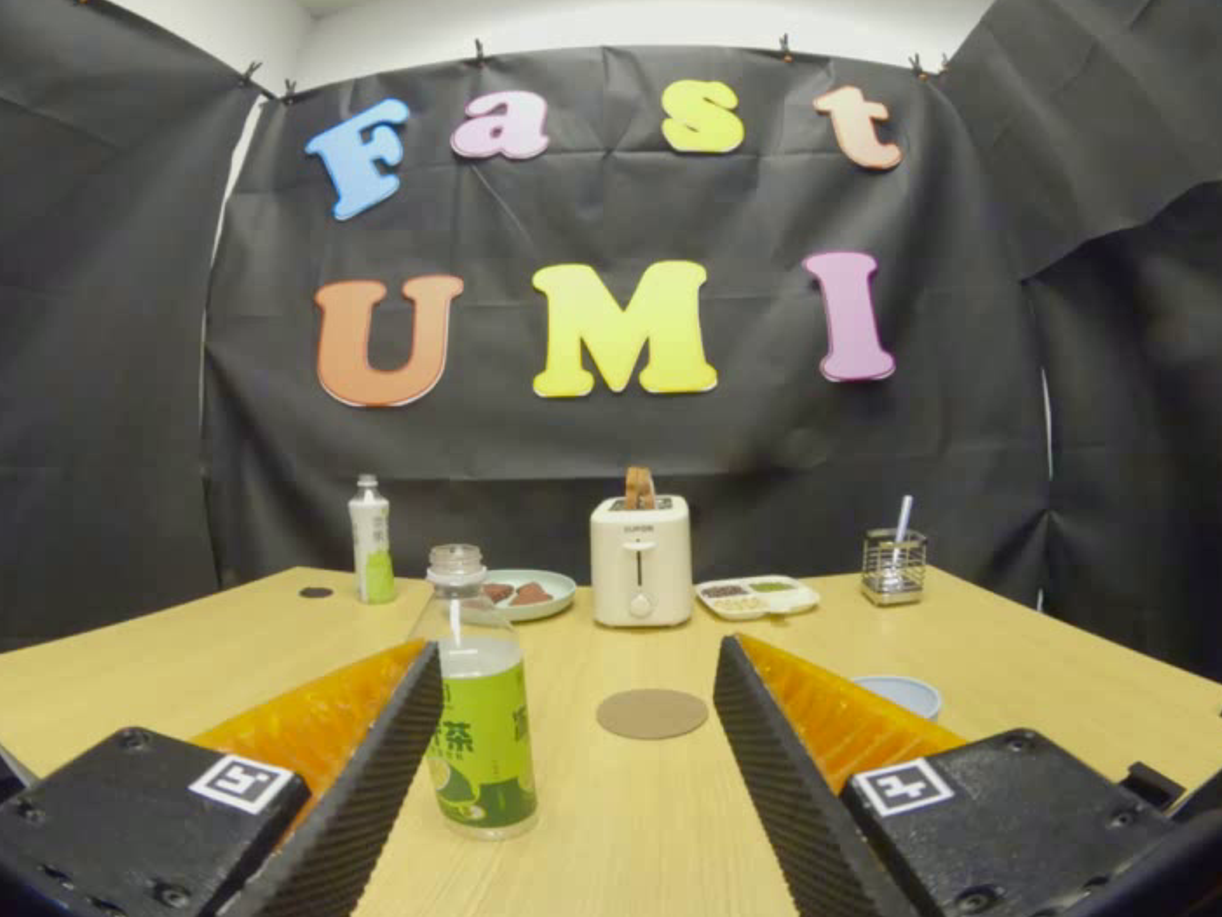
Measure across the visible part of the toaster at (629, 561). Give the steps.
Real size: about 11.6 cm
Opposite edges: (591, 563), (690, 560)
Size in the image = sqrt((690 - 591)^2 + (563 - 560)^2) = 99 px
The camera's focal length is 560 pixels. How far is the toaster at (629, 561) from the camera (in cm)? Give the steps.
Distance from the camera = focal length * real size / size in the image = 560 * 11.6 / 99 = 65.6 cm
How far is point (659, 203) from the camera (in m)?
1.034
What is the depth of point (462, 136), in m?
1.070
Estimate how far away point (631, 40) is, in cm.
111.0
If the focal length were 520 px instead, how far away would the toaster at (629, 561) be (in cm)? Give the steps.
Distance from the camera = focal length * real size / size in the image = 520 * 11.6 / 99 = 60.9 cm
